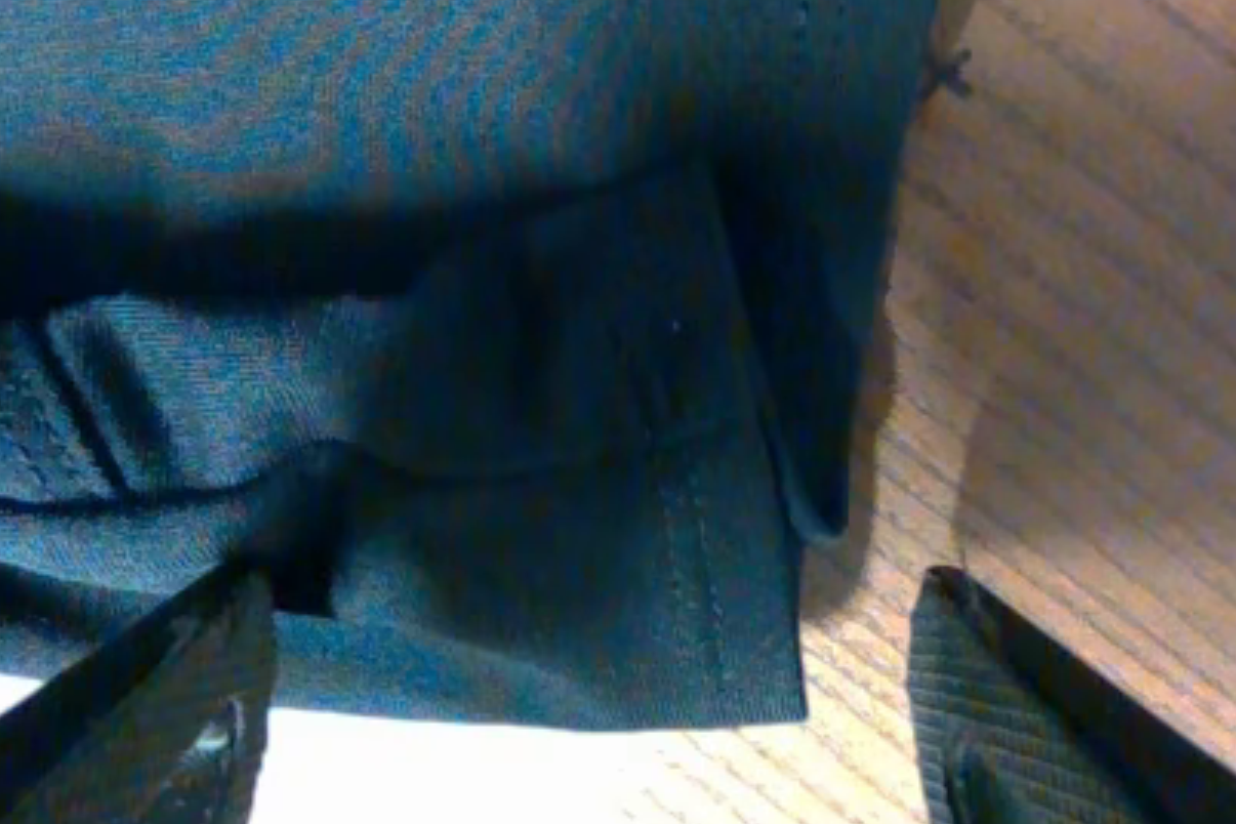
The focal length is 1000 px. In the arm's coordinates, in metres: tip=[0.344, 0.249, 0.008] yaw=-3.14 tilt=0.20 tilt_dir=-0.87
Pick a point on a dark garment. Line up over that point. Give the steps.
Dark garment: at (256, 201)
Going straight down, the gripper lands at: (593, 633)
Error right in the picture: about -0.036 m
Error up in the picture: about 0.039 m
Picture right, in the arm's axes = (cos(yaw), sin(yaw)) = (cos(-3.14), sin(-3.14)) = (-1.000, -0.002)
Picture up, in the arm's axes = (-sin(yaw), cos(yaw)) = (0.002, -1.000)
Move = error right * picture right + error up * picture up = -0.036 * (-1.000, -0.002) + 0.039 * (0.002, -1.000) = (0.036, -0.039) m
New position = tip + move = (0.344, 0.249) + (0.036, -0.039) = (0.380, 0.210) m
Distance to move = sqrt(0.036^2 + (-0.039)^2) = 0.053 m
Already lined up (within 0.02 m)? 0.053 >= 0.02, so no
